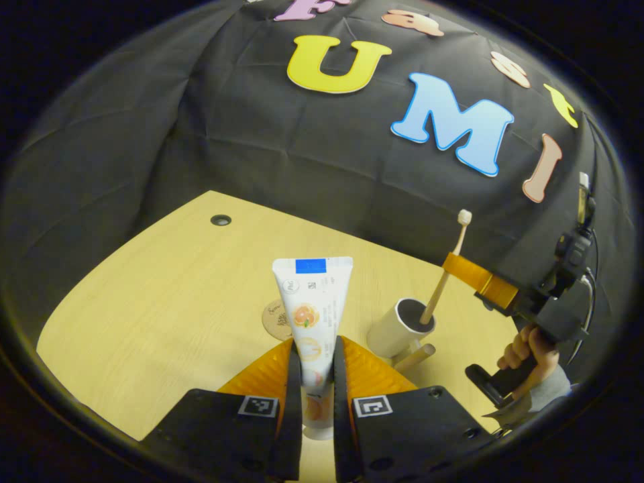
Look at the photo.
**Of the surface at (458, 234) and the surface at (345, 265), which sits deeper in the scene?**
the surface at (458, 234)

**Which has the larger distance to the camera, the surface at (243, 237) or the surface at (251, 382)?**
the surface at (243, 237)

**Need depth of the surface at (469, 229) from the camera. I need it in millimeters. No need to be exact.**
around 728 millimeters

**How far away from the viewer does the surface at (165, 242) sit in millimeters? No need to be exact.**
around 441 millimeters

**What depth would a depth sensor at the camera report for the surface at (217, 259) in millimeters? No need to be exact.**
around 463 millimeters

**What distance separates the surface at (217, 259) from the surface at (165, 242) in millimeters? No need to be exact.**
around 160 millimeters

